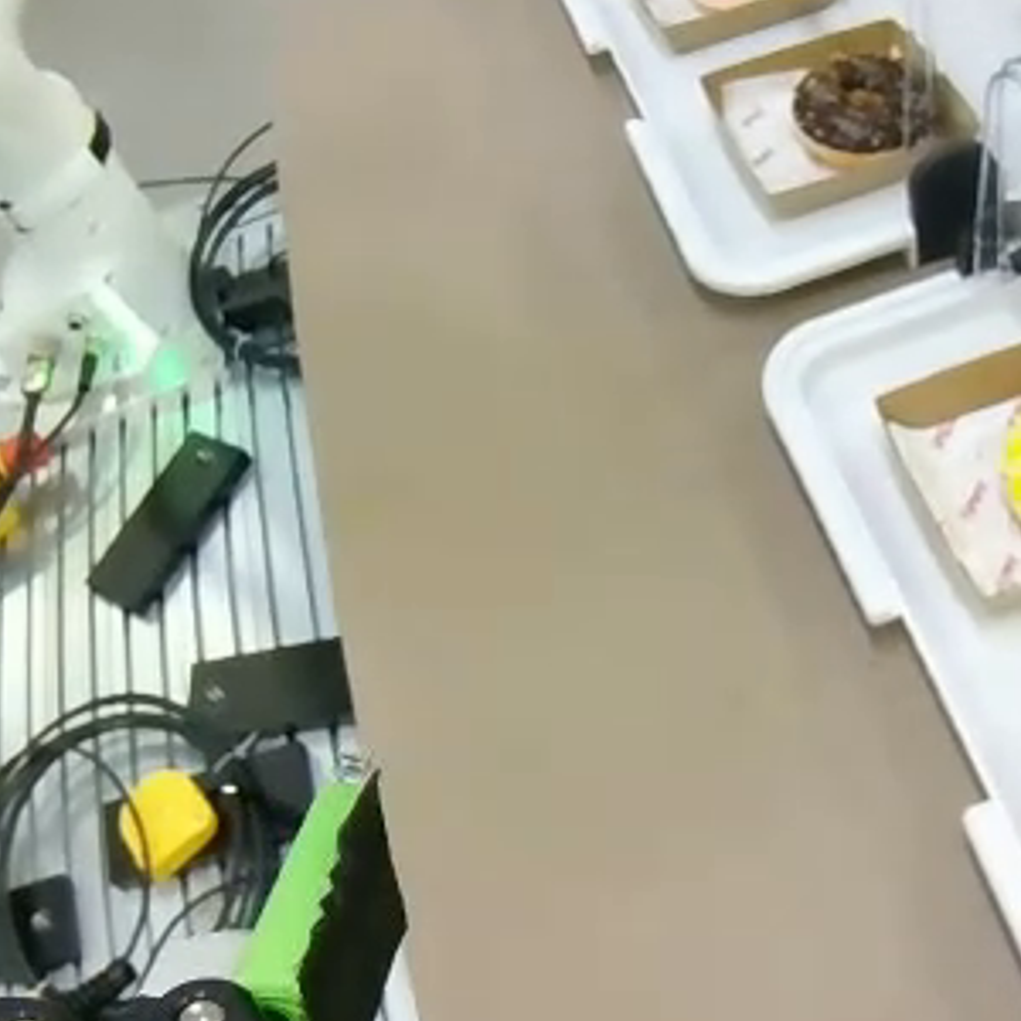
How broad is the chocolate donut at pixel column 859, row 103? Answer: 8.2 cm.
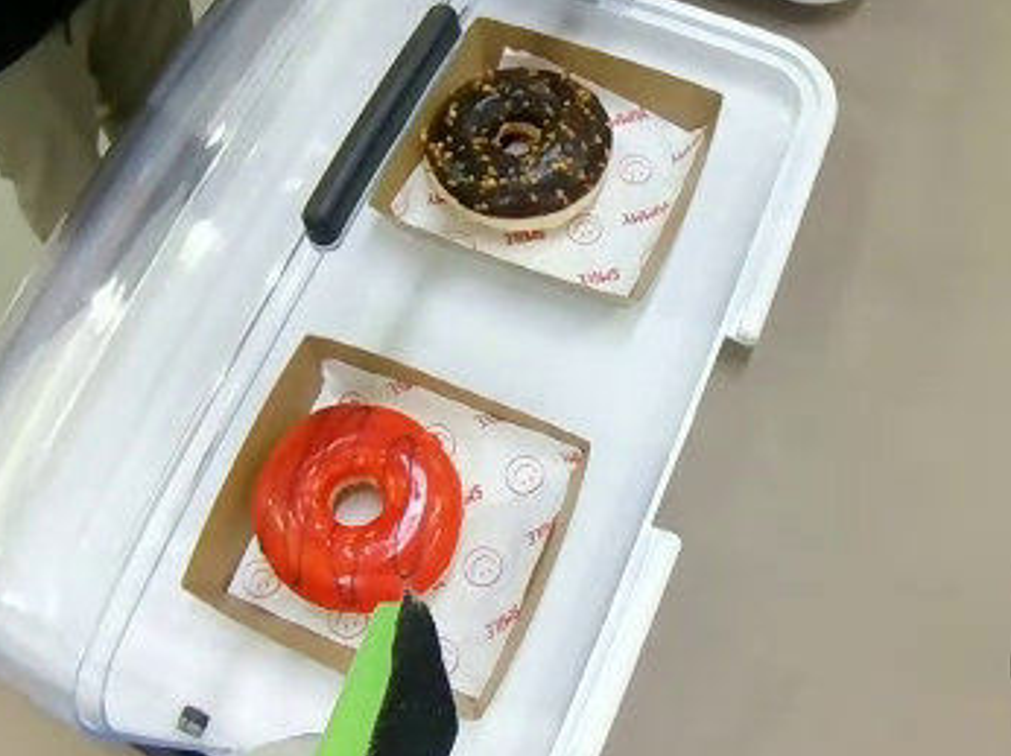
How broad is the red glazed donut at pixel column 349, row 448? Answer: 8.9 cm.
